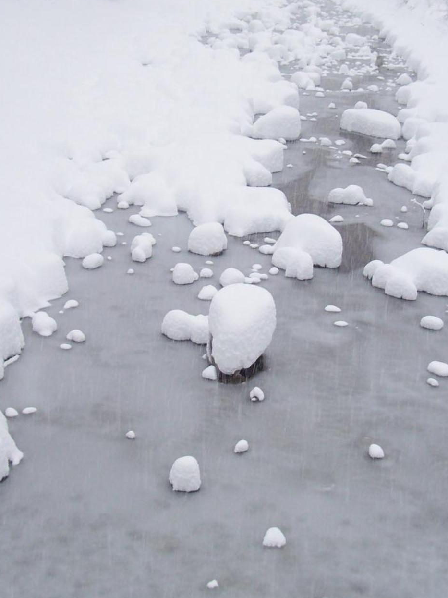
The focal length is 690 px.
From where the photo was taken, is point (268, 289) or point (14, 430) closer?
point (14, 430)

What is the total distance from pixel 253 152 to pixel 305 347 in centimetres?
471

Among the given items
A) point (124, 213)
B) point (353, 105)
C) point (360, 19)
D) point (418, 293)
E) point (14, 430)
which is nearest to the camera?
point (14, 430)

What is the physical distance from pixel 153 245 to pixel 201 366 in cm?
242

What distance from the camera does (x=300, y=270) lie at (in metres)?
7.23

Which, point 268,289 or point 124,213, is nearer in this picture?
point 268,289

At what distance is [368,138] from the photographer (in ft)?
38.8

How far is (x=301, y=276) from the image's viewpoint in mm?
7240

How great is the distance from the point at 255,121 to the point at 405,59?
7.23 meters

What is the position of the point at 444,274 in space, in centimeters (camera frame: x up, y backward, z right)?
(25, -700, 226)

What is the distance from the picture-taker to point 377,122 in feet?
38.8

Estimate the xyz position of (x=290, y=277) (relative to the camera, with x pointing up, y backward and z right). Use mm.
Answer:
(227, -7283, 709)

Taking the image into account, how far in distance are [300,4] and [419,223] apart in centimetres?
2252

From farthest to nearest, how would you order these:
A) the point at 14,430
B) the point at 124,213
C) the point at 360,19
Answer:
the point at 360,19 > the point at 124,213 > the point at 14,430

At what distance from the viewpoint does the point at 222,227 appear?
810 cm

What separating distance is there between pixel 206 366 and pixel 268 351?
599 mm

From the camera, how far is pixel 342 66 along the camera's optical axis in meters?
16.8

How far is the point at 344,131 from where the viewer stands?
39.7 ft

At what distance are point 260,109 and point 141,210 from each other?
5.07 m

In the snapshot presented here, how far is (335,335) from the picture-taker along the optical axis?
6311 millimetres

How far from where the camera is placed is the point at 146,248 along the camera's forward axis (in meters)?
7.59

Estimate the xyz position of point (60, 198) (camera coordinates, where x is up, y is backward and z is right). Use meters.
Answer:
(1.23, -8.39, -2.00)
